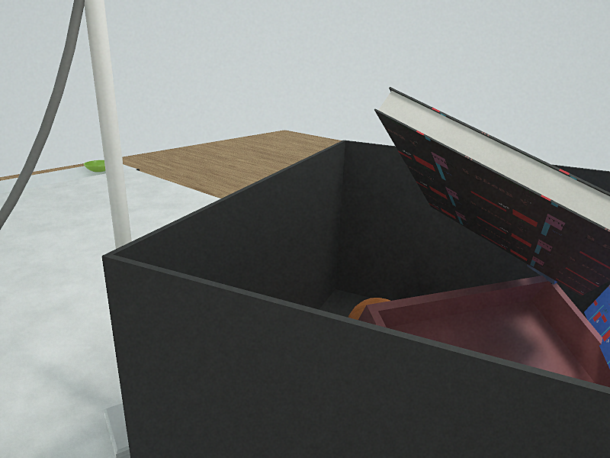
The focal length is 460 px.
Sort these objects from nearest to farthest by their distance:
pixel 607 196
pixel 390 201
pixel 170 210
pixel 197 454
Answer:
1. pixel 607 196
2. pixel 197 454
3. pixel 390 201
4. pixel 170 210

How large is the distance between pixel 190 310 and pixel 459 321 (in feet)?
0.941

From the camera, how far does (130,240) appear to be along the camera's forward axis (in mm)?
354

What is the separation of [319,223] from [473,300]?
20.6cm

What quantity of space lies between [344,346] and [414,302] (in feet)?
0.664

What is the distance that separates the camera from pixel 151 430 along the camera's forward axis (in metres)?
0.296

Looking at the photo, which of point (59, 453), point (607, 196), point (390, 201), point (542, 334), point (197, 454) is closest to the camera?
point (607, 196)

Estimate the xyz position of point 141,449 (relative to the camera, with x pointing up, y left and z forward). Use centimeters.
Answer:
(-14.6, 10.9, 30.8)

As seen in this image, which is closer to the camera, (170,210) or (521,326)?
(521,326)

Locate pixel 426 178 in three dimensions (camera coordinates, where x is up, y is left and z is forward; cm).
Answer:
(4.1, -9.8, 37.2)

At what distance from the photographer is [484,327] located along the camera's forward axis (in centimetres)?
44.1

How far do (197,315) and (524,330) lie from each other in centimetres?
34.4

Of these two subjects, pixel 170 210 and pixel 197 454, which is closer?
pixel 197 454

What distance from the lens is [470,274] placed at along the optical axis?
0.585 m

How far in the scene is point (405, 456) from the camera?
0.217 meters

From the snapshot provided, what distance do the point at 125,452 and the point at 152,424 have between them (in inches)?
4.94

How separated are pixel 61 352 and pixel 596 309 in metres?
0.583

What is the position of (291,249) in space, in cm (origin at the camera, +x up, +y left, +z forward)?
(-2.2, 1.4, 49.8)

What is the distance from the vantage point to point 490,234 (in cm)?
42.6

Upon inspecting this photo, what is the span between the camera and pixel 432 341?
0.639 ft

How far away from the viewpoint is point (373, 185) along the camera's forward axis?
60.0cm

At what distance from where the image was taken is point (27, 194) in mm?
1036

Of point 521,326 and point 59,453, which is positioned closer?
point 59,453
